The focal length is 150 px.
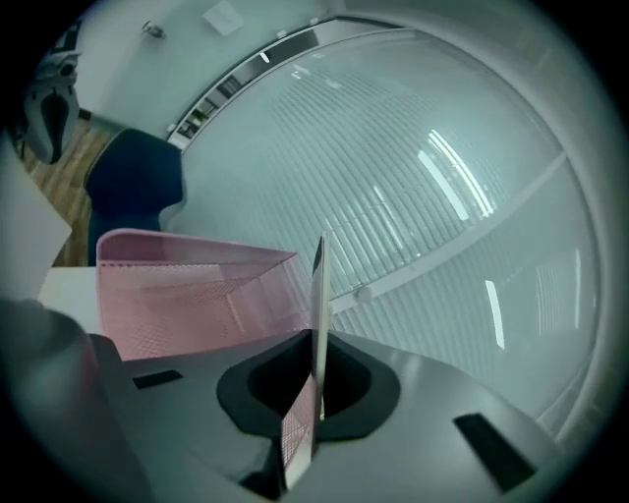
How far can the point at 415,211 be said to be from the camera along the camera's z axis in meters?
0.304

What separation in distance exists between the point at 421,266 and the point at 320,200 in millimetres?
291

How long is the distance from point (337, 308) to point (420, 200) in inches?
12.78

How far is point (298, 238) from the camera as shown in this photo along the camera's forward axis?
1.298 ft

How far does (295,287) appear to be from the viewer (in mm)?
386

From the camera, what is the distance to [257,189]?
0.449 meters

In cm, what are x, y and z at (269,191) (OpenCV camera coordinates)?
(-13.9, -18.7, 43.3)

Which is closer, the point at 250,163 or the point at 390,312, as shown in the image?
the point at 390,312

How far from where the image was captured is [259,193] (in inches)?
17.52

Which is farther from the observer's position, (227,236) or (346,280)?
(227,236)

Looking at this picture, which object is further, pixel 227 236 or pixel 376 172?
pixel 227 236

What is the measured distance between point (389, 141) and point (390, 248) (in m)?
0.292

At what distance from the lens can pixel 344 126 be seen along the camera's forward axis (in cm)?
36.8

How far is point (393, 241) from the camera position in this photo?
319 millimetres

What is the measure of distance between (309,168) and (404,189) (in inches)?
10.38

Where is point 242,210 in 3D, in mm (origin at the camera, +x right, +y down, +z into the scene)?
(-245, -136, 465)

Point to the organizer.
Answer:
(187, 285)

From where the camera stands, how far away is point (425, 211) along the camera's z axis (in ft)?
0.969

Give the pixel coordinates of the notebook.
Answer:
(317, 295)
